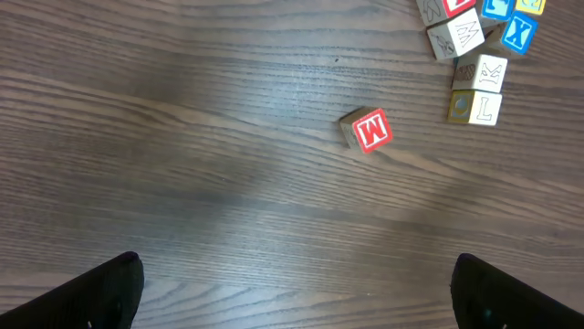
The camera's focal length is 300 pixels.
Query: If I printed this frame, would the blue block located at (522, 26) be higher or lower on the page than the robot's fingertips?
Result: higher
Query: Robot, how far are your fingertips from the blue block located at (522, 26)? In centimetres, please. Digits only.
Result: 30.5
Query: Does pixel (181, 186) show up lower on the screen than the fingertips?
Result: no
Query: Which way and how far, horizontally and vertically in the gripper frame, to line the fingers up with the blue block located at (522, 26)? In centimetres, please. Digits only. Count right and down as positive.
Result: 20.3, -6.9
